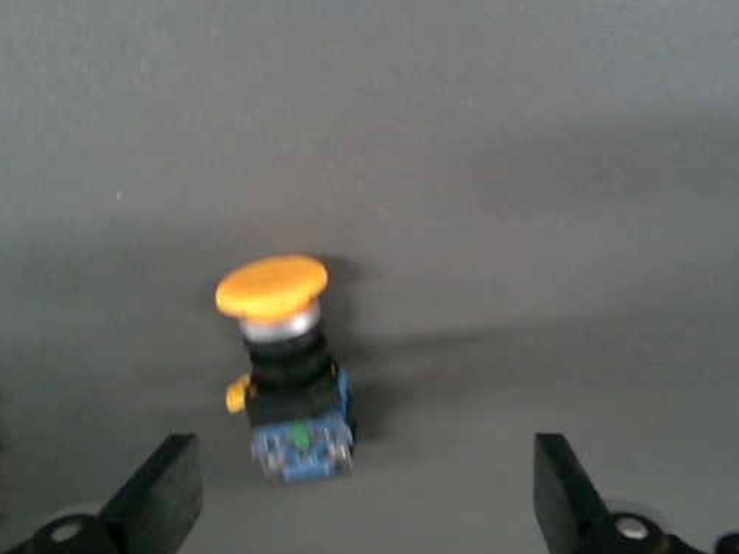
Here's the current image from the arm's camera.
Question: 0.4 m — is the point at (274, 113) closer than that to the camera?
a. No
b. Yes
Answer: b

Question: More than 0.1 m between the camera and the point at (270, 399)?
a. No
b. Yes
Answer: b

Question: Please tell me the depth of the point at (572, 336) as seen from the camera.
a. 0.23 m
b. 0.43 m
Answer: a

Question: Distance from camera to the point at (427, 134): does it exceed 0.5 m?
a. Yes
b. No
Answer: b

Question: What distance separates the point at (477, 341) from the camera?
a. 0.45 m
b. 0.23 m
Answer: b

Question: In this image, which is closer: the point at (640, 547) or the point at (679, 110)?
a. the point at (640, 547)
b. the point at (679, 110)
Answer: a

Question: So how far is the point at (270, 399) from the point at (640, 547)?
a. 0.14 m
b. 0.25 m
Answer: a

